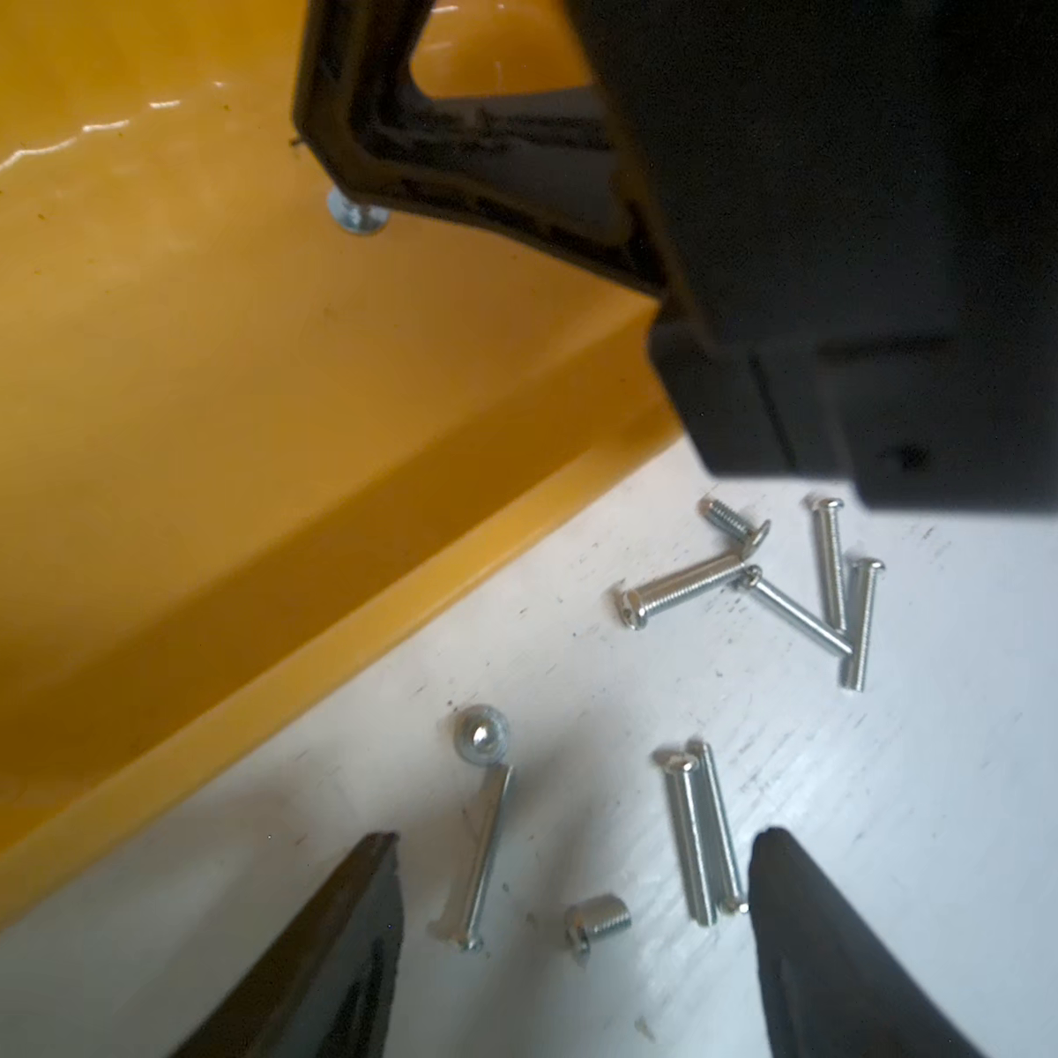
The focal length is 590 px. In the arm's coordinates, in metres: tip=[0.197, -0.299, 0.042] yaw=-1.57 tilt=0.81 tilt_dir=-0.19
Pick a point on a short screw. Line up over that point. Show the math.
Short screw: pixel (598, 924)
Going straight down, the gripper lands at: (551, 825)
Gap right in the image ≈ 0.010 m
Gap up in the image ≈ -0.018 m
Image right, in the arm's axes = (cos(yaw), sin(yaw)) = (cos(-1.57), sin(-1.57)) = (0.001, -1.000)
Image up, in the arm's axes = (-sin(yaw), cos(yaw)) = (1.000, 0.001)
Move = gap right * image right + gap up * image up = 0.010 * (0.001, -1.000) + (-0.018) * (1.000, 0.001) = (-0.018, -0.010) m
Target = tip + move = (0.197, -0.299) + (-0.018, -0.010) = (0.179, -0.309) m
Length of the move = sqrt((-0.018)^2 + (-0.010)^2) = 0.021 m
Lined up to begin with (within 0.02 m)? 0.021 >= 0.02, so no
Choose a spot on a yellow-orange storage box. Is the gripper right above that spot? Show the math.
Yellow-orange storage box: pixel (19, 413)
Going straight down, the gripper lands at: (551, 825)
Gap right in the image ≈ -0.117 m
Gap up in the image ≈ 0.079 m
Image right, in the arm's axes = (cos(yaw), sin(yaw)) = (cos(-1.57), sin(-1.57)) = (0.001, -1.000)
Image up, in the arm's axes = (-sin(yaw), cos(yaw)) = (1.000, 0.001)
Move = gap right * image right + gap up * image up = -0.117 * (0.001, -1.000) + 0.079 * (1.000, 0.001) = (0.079, 0.117) m
Target = tip + move = (0.197, -0.299) + (0.079, 0.117) = (0.276, -0.182) m
Length of the move = sqrt(0.079^2 + 0.117^2) = 0.141 m
Lined up (within 0.02 m)? 0.141 >= 0.02, so no
